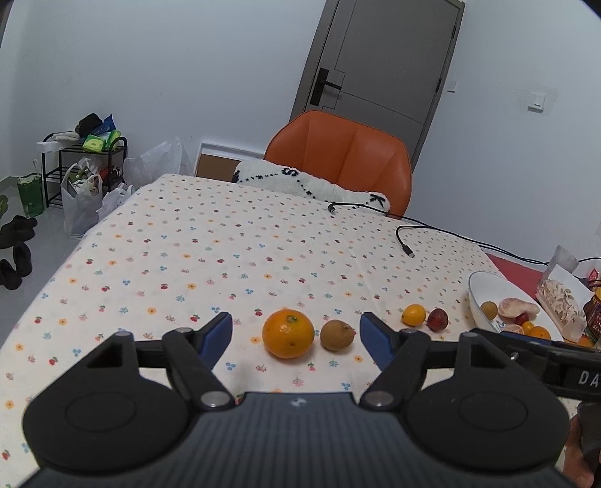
camera-to-pixel (212,292) distance - 24.8cm.
camera depth of pixel (279,293) - 27.4cm.
pixel (491,71) observed depth - 99.9cm.
pixel (523,332) depth (from camera) - 29.1cm.
sensor-to-pixel (127,115) distance - 137.8cm.
range to pixel (227,476) - 3.6cm.
